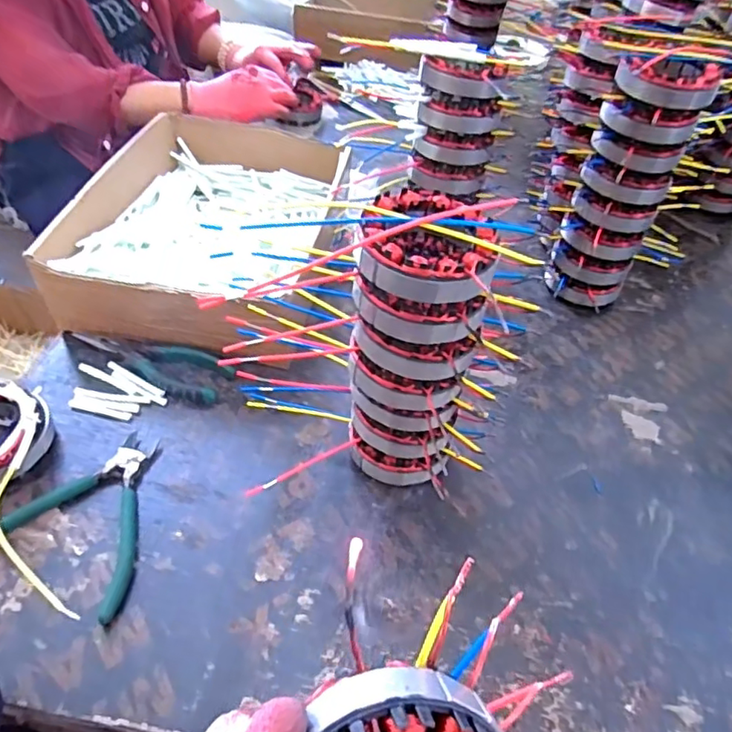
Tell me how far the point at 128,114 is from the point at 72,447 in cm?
54.8

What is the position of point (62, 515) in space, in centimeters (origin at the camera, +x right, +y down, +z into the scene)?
(-23.0, 11.4, 44.6)

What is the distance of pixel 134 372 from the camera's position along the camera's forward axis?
543 mm

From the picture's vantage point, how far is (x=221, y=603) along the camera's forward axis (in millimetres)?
409

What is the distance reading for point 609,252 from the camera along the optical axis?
61.1 centimetres

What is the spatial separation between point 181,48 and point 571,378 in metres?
0.934

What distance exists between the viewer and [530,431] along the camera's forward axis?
528 millimetres

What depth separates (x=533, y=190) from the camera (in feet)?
2.353

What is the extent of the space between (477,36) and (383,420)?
2.416 ft

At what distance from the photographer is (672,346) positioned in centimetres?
62.6

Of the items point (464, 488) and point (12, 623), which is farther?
point (464, 488)

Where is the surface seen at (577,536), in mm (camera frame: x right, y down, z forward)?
(171, 137, 459)

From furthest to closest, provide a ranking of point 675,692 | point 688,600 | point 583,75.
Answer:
point 583,75
point 688,600
point 675,692

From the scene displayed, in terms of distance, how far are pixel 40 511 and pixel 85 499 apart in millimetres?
31

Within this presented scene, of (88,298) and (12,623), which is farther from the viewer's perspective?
(88,298)

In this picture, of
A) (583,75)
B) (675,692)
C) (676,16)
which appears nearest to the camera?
(675,692)

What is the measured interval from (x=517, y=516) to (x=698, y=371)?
289 millimetres

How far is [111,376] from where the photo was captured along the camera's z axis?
1.773 ft

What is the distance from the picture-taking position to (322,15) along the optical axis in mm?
1104

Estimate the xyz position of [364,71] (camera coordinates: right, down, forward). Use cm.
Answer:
(-0.1, -54.8, 108.5)

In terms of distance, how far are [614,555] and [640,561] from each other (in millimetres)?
20

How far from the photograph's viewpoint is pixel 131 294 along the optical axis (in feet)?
1.711
